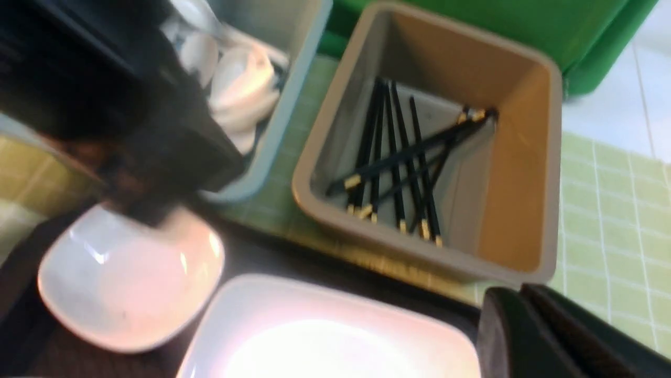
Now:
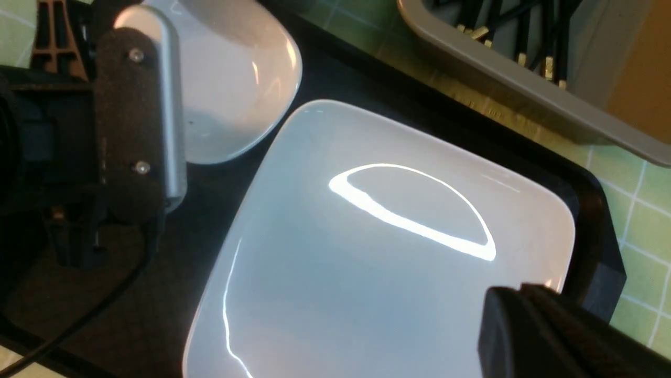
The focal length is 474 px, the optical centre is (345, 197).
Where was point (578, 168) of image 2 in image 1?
[467, 306]
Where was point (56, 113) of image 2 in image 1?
moved
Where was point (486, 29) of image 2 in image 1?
[370, 207]
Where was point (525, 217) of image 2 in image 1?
[435, 353]
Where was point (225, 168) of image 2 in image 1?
[157, 354]
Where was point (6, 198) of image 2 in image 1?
moved
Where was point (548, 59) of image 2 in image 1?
[423, 221]
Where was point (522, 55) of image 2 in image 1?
[402, 222]
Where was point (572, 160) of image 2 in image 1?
[461, 300]
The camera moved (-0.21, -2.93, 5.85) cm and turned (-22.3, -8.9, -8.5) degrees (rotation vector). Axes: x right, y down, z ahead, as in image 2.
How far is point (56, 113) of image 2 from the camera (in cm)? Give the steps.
Same point in image 1: it moved, so can't triangulate
Depth ≈ 18.2 cm
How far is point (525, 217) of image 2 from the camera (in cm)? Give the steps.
Same point in image 1: (435, 353)
Lens distortion: small
Without the rotation = (435, 353) rotated by (22.3, 8.9, 8.5) degrees = (497, 182)
Shift in y = 182 - 217 = -35 px
Pixels from centre = 182 - 197 = -15 px
Depth = (focal length · move down - pixels from centre · move ahead) / shift = (474 · (-2.93) - (-15) · 5.85) / (-35) = (-1388.82 - (-87.75)) / (-35) = -1301.07 / (-35) = 37.2 cm
